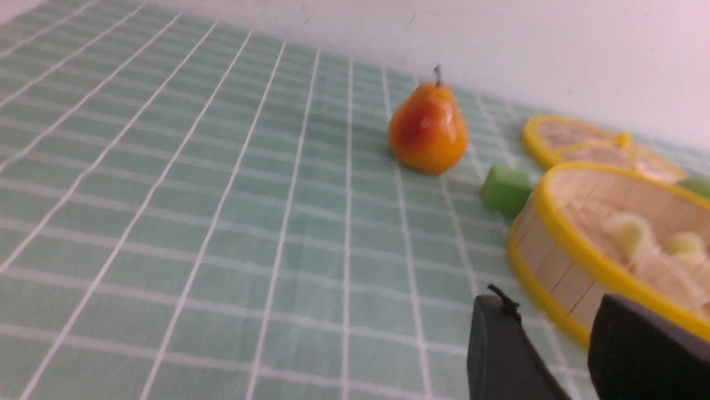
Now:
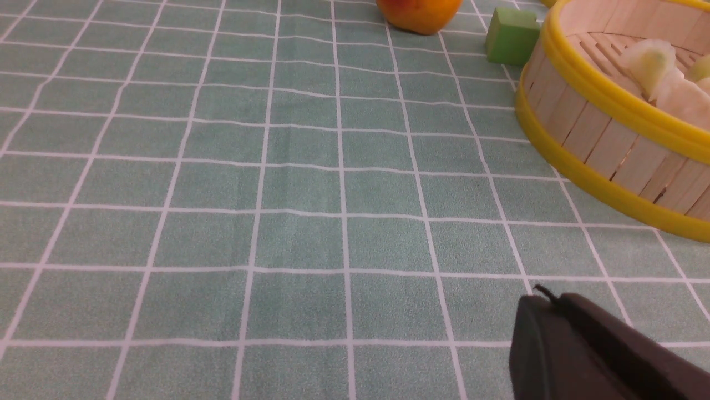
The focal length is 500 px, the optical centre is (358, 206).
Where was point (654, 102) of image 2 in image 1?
[633, 268]
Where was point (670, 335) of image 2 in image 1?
out of view
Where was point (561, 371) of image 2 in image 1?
on the gripper
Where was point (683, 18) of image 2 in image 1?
[655, 194]
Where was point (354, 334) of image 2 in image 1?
out of view
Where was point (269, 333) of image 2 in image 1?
out of view
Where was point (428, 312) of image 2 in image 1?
out of view
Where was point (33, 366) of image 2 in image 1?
out of view
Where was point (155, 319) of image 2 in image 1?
out of view
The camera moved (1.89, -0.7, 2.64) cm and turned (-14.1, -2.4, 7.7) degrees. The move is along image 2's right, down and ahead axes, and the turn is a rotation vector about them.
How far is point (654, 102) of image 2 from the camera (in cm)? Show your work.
In image 1: (633, 268)
Lens distortion: small
Corrected for the turn = (633, 268) rotated by (14.1, 2.4, -7.7) degrees = (661, 104)
Shift in x = 661 - 654 = 7 px, too small to triangulate
Depth by eye: about 35.6 cm
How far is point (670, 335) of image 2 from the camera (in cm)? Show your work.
In image 1: out of view, so can't triangulate
Depth by eye: about 26.4 cm
